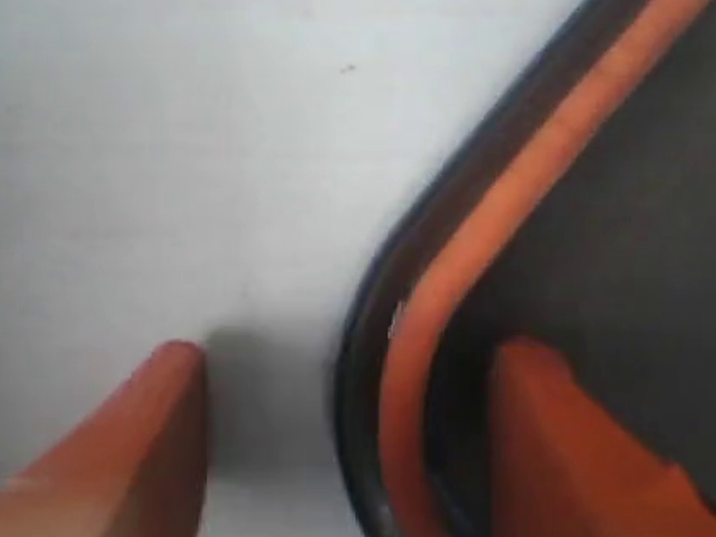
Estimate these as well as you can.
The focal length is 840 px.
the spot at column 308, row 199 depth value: 5.2 inches.
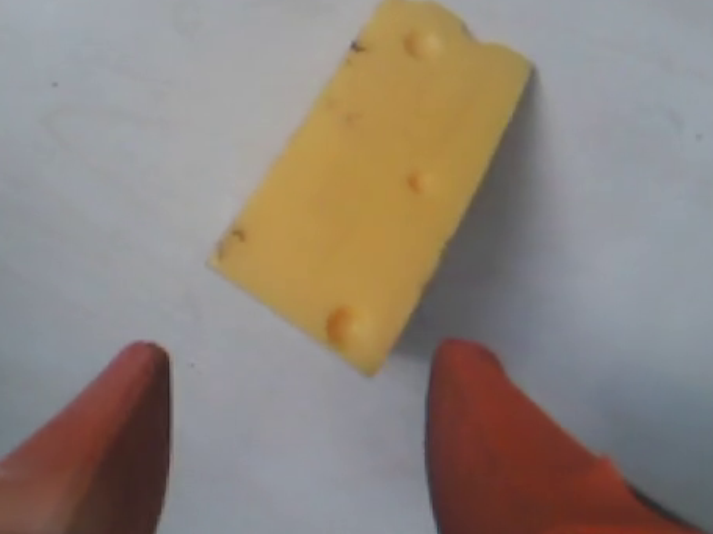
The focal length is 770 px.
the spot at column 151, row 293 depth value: 7.3 inches.
